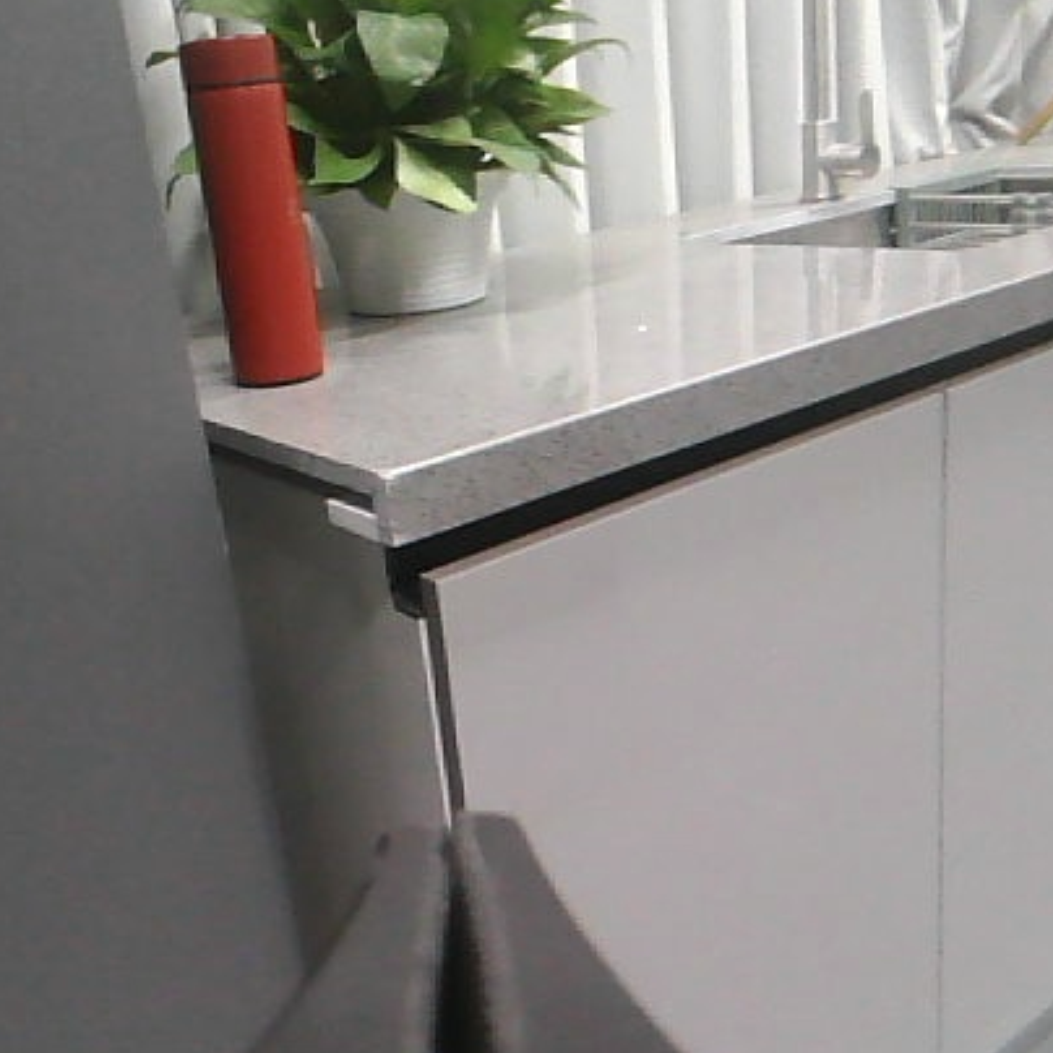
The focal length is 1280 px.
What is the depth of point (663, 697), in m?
0.855
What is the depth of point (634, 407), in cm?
78.1
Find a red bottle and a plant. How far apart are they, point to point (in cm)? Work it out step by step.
Red bottle: at (282, 267), depth ≈ 91.8 cm
Plant: at (418, 58), depth ≈ 94.1 cm
Gap across the image ≈ 18.4 cm
Depth gap = 94.1 - 91.8 = 2.3 cm
Distance = √(gap across the image² + depth gap²) = √(18.4² + 2.3²) = 18.5 cm
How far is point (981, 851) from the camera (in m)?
1.140
